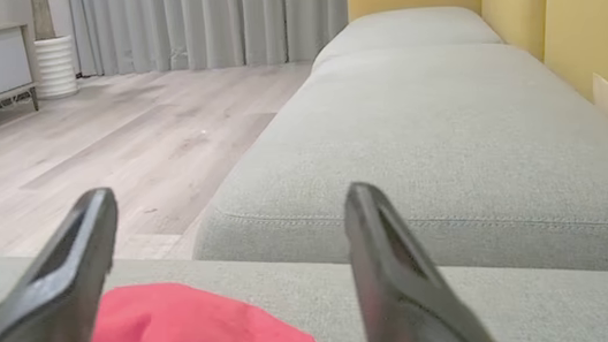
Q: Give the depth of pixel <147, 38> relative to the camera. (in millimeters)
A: 4005 mm.
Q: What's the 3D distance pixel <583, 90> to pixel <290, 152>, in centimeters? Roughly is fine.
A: 69 cm.
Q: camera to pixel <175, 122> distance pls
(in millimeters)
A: 2518 mm.
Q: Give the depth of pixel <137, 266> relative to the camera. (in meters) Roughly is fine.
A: 0.50 m.
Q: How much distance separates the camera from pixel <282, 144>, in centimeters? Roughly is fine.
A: 84 cm.
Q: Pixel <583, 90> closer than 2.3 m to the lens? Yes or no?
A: Yes.
